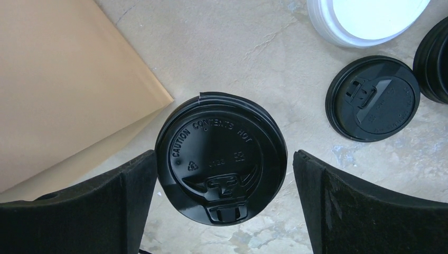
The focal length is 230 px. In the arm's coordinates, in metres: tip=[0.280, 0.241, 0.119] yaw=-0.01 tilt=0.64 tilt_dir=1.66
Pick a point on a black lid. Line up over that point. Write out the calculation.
Black lid: at (221, 145)
Spot straight below the gripper: (225, 154)
Error right in the picture ≈ -0.002 m
Error up in the picture ≈ 0.009 m
Picture right, in the arm's axes = (cos(yaw), sin(yaw)) = (cos(-0.01), sin(-0.01)) = (1.000, -0.010)
Picture up, in the arm's axes = (-sin(yaw), cos(yaw)) = (0.010, 1.000)
Move = error right × picture right + error up × picture up = -0.002 × (1.000, -0.010) + 0.009 × (0.010, 1.000) = (-0.002, 0.009) m
Goal = tip + move = (0.280, 0.241) + (-0.002, 0.009) = (0.278, 0.250) m
Distance to move = √((-0.002)² + 0.009²) = 0.009 m
Already lined up (within 0.02 m)? 0.009 < 0.02, so yes
